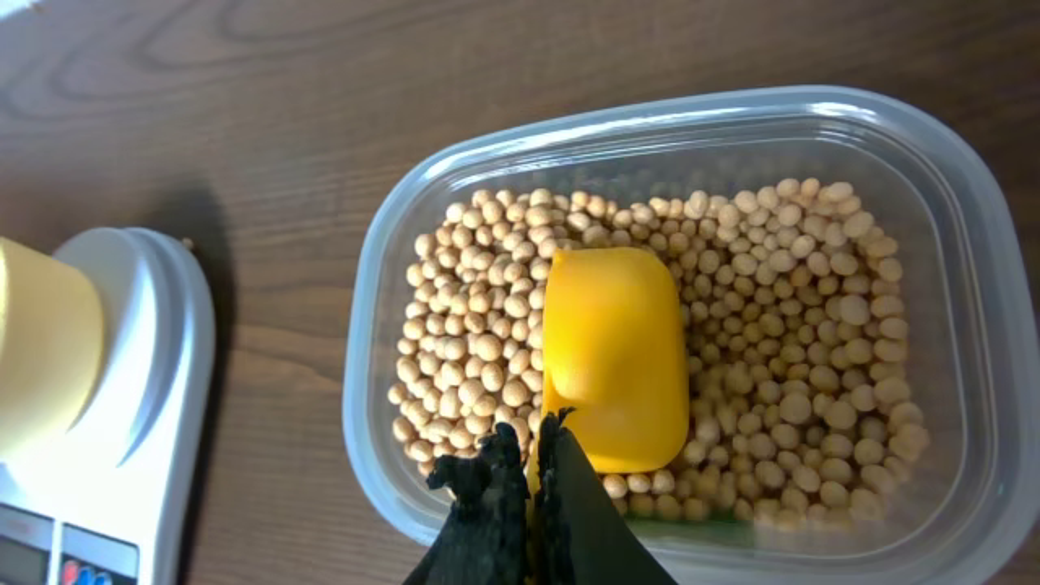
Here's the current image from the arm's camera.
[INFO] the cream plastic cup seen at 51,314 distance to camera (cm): 23.9
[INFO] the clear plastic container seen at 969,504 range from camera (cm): 9.7
